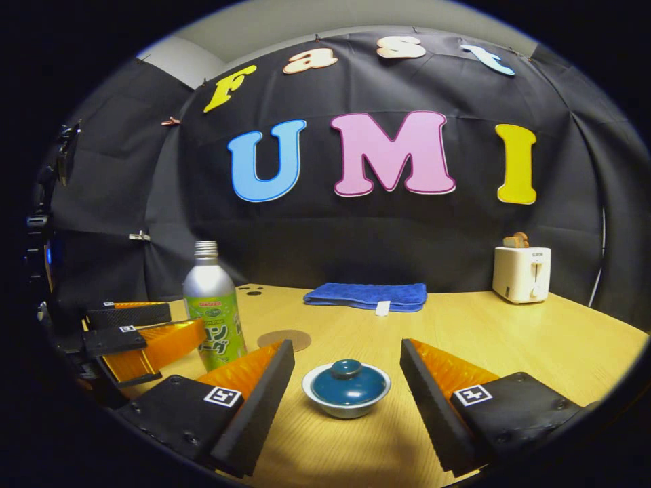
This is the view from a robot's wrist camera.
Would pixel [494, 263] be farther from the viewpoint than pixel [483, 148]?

yes

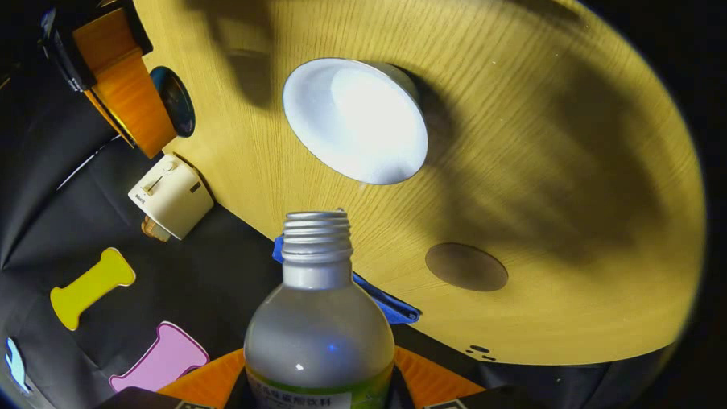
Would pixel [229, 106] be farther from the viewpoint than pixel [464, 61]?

yes

